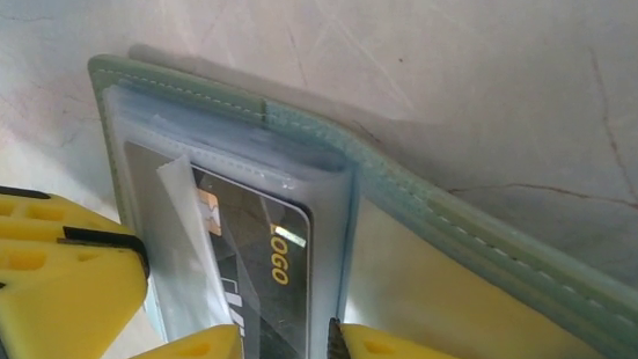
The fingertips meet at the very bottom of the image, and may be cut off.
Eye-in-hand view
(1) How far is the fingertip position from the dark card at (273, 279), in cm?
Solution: 1.4
